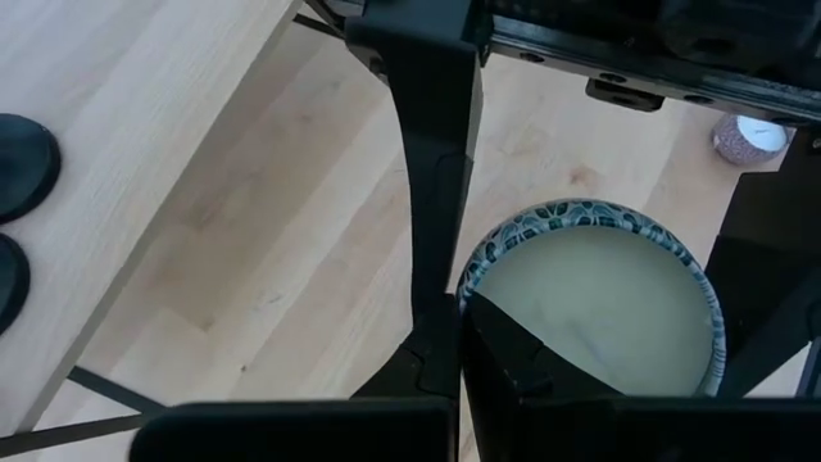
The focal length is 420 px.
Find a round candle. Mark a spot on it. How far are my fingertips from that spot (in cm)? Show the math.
Where the fingertips would meet: at (452, 307), depth ~ 11.0 cm
Round candle: at (603, 294), depth ~ 10.4 cm
Ahead = object depth - fingertip depth = 10.4 - 11.0 = -0.6 cm
Right of the fingertips ~ 3.8 cm
Down from the fingertips ~ -0.4 cm
Distance = sqrt(ahead**2 + right**2 + down**2) = sqrt((-0.6)**2 + 3.8**2 + (-0.4)**2) = 3.9 cm
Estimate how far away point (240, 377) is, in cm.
35.0
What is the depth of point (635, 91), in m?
0.110
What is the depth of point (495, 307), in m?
0.093
